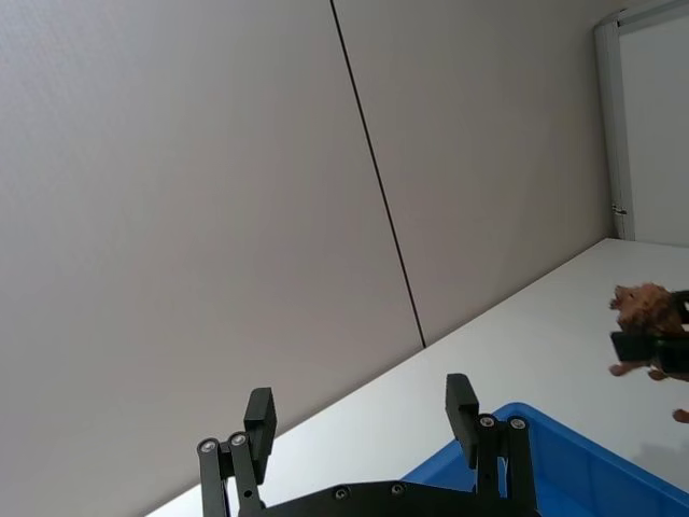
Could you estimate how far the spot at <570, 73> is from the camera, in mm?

approximately 657 millimetres

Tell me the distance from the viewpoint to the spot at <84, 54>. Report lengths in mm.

approximately 378 millimetres

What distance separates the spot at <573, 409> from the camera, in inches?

approximately 16.7 inches

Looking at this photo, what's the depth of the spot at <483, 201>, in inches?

approximately 24.4 inches

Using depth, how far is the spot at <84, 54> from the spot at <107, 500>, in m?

approximately 0.439 metres

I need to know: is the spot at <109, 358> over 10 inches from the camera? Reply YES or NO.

YES

